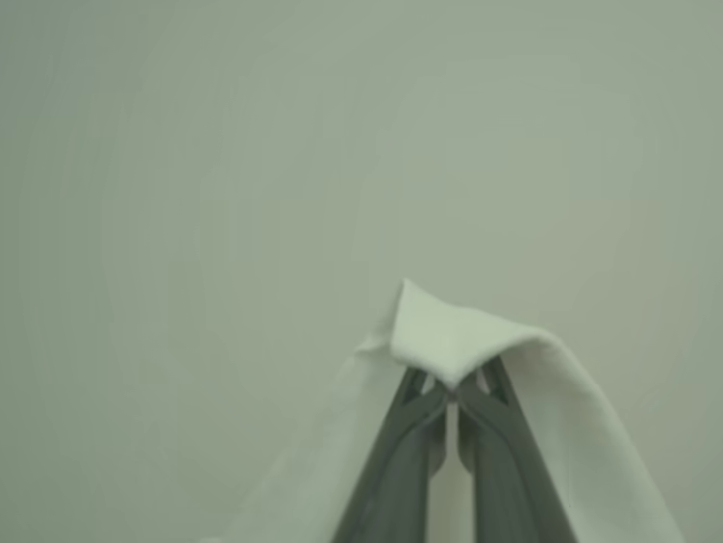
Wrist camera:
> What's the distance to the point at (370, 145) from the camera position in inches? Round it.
16 in
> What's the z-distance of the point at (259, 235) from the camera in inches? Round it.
16 in
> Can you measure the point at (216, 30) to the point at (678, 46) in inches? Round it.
16 in
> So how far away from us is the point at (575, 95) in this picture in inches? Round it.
15 in
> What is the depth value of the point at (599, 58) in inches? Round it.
15 in
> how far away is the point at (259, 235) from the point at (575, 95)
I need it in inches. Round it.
12 in
